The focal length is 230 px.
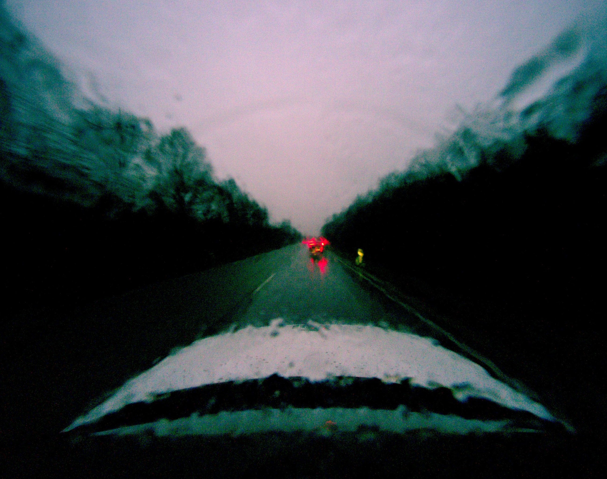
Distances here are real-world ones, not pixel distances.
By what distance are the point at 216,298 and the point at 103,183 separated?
1702 centimetres

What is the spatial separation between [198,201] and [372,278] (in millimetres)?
19788

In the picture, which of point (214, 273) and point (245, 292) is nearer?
point (245, 292)

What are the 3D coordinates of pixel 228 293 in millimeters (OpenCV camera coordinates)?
(-2286, 1581, 6564)

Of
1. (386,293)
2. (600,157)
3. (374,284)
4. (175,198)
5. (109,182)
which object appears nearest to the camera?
(386,293)

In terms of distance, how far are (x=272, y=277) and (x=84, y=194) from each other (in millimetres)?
9949

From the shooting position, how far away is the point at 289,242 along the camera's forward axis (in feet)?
213

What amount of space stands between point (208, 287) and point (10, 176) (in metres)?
8.89

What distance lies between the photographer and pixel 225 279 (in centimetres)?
903

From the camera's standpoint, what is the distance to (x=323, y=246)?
23.6 metres

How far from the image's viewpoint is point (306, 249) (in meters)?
23.5

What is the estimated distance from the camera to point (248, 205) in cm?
4040

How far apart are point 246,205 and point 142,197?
24.9 meters

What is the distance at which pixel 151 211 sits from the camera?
48.2ft

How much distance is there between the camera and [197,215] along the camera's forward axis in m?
21.4

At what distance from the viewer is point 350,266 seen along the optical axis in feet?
41.4

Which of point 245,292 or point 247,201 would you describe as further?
point 247,201

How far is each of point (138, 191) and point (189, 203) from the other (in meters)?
9.15

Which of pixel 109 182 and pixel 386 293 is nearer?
pixel 386 293

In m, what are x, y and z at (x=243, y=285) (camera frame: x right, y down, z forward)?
(-2.22, 1.64, 7.91)

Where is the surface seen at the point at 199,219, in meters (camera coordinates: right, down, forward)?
(-10.37, -1.72, 21.76)

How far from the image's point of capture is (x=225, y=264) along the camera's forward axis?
1472 cm

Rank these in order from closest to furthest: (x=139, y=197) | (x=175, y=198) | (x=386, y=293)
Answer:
(x=386, y=293) → (x=139, y=197) → (x=175, y=198)
